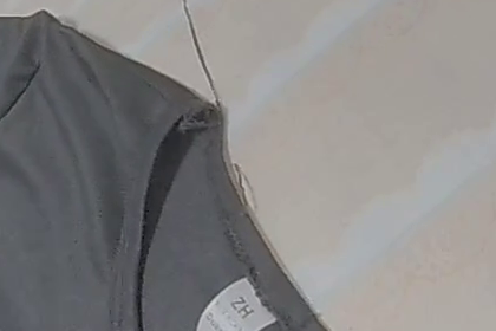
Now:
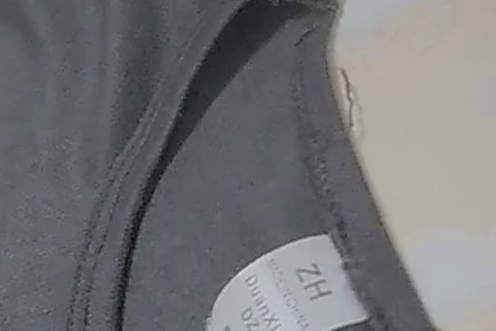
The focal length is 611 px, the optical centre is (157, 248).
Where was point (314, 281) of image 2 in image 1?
[243, 307]
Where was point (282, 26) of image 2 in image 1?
[192, 143]
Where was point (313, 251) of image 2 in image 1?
[239, 289]
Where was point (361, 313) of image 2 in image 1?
[272, 318]
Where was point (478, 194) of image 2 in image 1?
[324, 229]
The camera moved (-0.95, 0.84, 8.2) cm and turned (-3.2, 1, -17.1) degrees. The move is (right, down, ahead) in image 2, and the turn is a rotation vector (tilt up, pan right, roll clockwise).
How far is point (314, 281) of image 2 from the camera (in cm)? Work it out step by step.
In image 1: (243, 307)
Lens distortion: small
Corrected for the turn = (243, 307) rotated by (3.2, -1, 17.1) degrees = (216, 294)
Parallax in x = 216 - 314 = -98 px
Pixels from centre = 216 - 157 = 59 px
Depth = (focal length * move right - pixels from centre * move ahead) / parallax = (611 * (-0.95) - 59 * 8.2) / (-98) = (-580.45 - 483.8) / (-98) = -1064.25 / (-98) = 10.9 cm
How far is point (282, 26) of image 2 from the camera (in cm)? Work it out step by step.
In image 1: (192, 143)
Lens distortion: too large to triangulate
Depth ~ 14.7 cm
